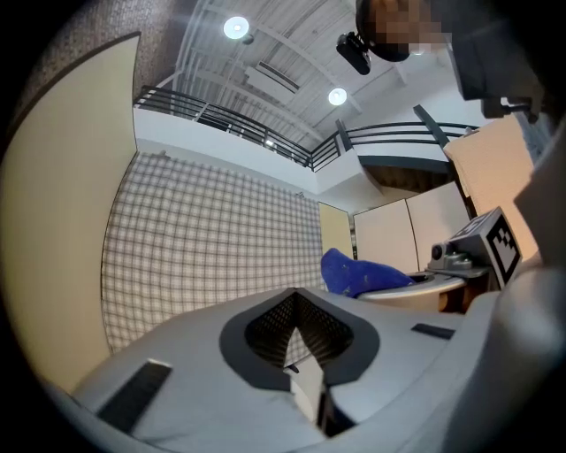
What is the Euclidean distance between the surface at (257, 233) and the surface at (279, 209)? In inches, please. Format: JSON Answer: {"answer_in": 12.4}
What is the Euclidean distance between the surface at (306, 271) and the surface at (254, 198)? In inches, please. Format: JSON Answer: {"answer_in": 32.1}
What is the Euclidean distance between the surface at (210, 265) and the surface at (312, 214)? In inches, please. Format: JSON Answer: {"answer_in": 42.6}
